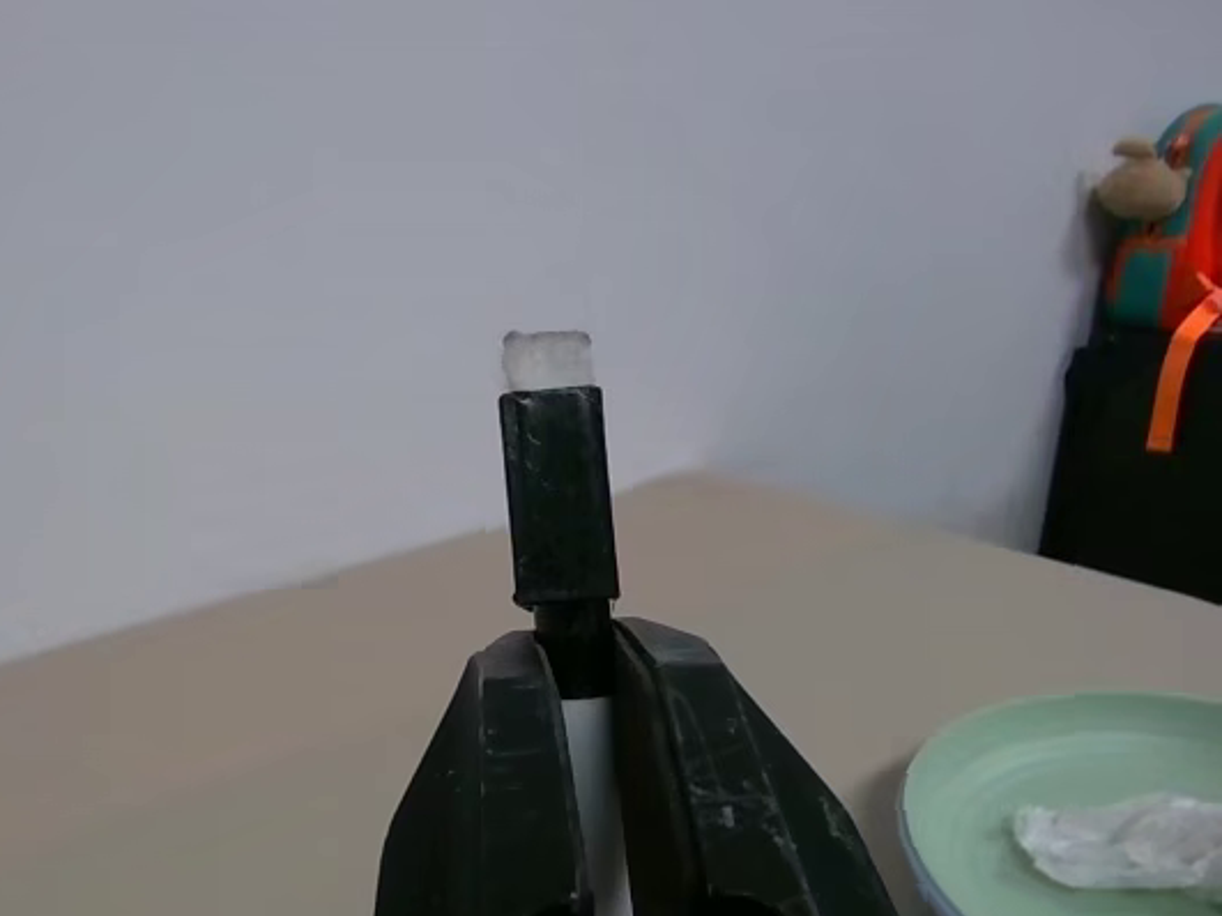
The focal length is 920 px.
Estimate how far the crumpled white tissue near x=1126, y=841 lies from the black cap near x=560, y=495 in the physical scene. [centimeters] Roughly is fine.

31 centimeters

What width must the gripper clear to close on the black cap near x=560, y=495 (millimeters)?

11 millimeters

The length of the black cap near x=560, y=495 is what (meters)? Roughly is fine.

0.02 meters

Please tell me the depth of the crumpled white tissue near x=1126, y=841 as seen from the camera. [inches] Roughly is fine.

12 inches

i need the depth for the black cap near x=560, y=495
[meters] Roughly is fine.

0.10 meters

